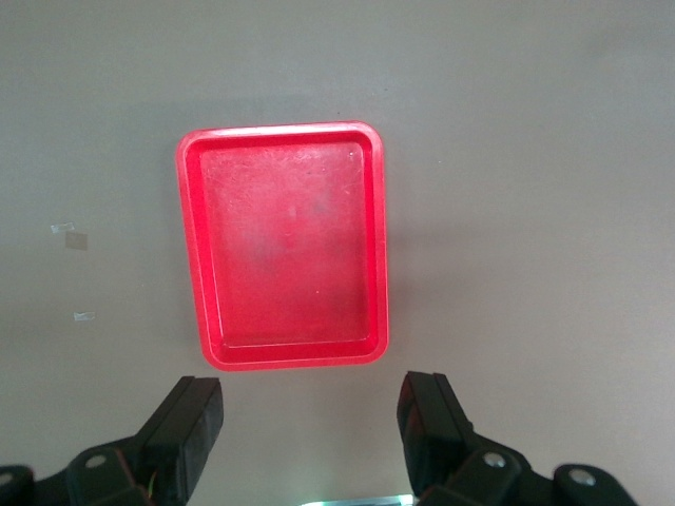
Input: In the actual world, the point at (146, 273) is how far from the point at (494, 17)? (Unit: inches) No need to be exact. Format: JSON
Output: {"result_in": 23}
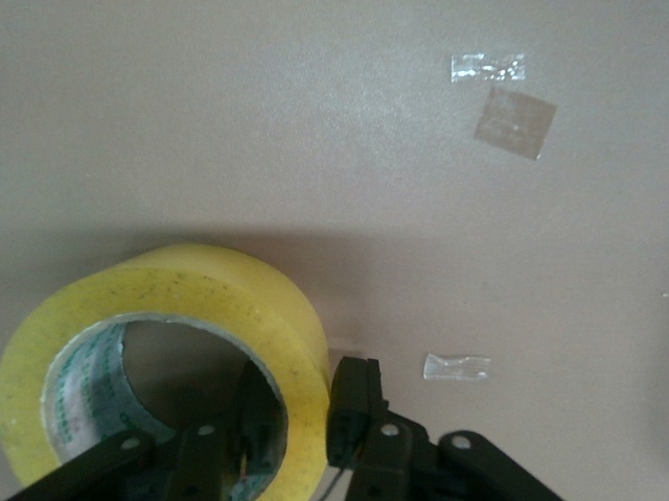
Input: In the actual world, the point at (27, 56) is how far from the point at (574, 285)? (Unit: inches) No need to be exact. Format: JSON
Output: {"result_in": 10}
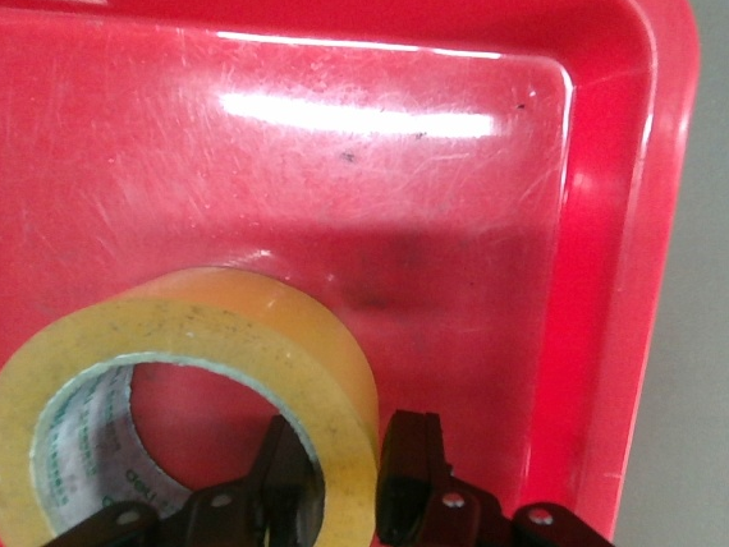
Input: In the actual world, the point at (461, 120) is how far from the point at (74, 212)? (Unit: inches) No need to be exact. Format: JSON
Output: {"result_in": 5}
